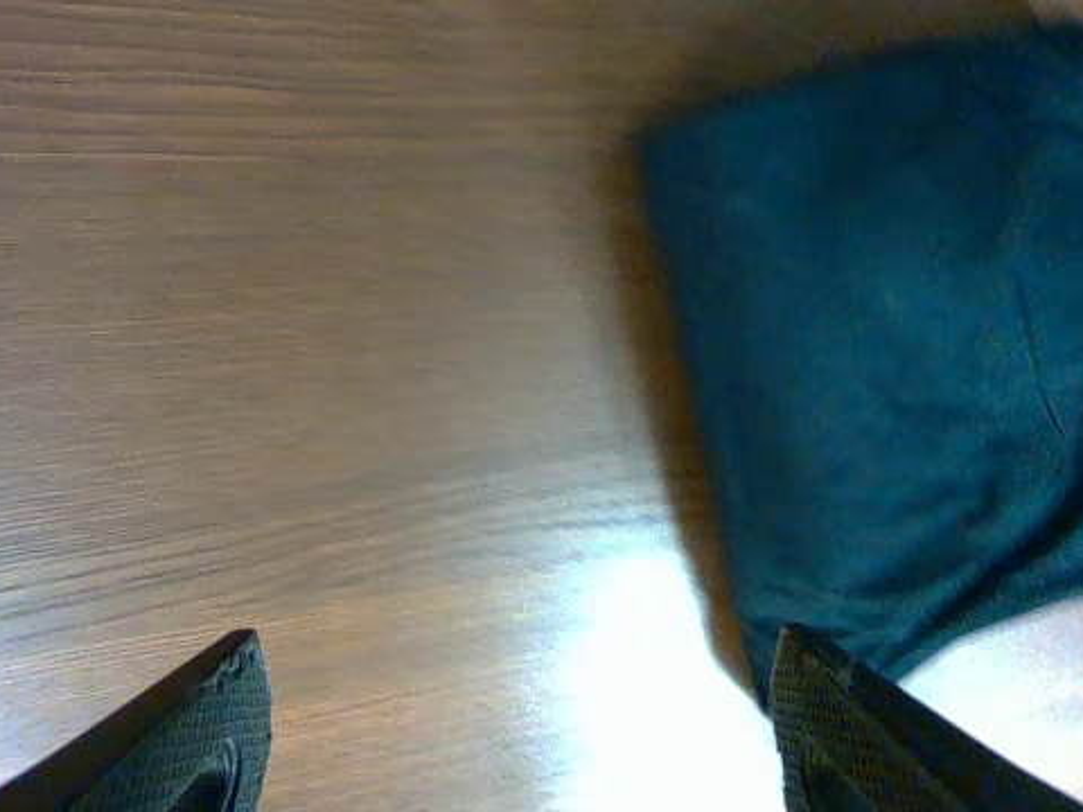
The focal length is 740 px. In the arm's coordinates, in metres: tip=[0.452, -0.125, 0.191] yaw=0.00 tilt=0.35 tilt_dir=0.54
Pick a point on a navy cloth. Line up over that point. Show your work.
Navy cloth: at (946, 215)
Going straight down, the gripper lands at: (365, 356)
Offset right in the picture ≈ 0.214 m
Offset up in the picture ≈ 0.055 m
Picture right, in the arm's axes = (cos(yaw), sin(yaw)) = (cos(0.00), sin(0.00)) = (1.000, 0.000)
Picture up, in the arm's axes = (-sin(yaw), cos(yaw)) = (0.000, 1.000)
Move = offset right * picture right + offset up * picture up = 0.214 * (1.000, 0.000) + 0.055 * (0.000, 1.000) = (0.214, 0.055) m
New position = tip + move = (0.452, -0.125) + (0.214, 0.055) = (0.666, -0.070) m
Length of the move = sqrt(0.214^2 + 0.055^2) = 0.221 m
Lined up before moving (within 0.02 m)? 0.221 >= 0.02, so no
